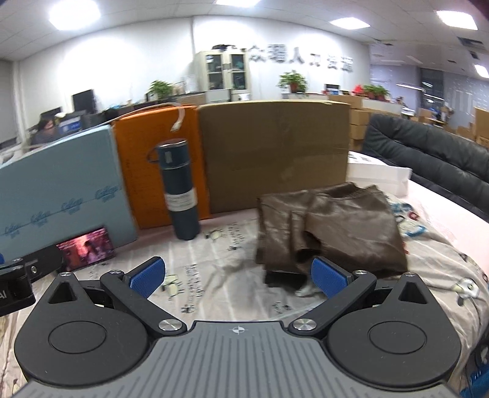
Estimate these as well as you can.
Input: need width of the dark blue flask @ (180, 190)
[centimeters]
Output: Probably around 6 cm.
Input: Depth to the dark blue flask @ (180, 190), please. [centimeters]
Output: The depth is 47 cm.
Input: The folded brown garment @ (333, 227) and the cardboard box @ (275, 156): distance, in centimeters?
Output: Roughly 29 cm in a straight line.
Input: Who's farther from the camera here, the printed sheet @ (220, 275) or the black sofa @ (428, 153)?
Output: It would be the black sofa.
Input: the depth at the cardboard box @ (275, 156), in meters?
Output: Its depth is about 0.57 m.
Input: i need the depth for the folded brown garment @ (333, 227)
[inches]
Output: Looks like 13 in.
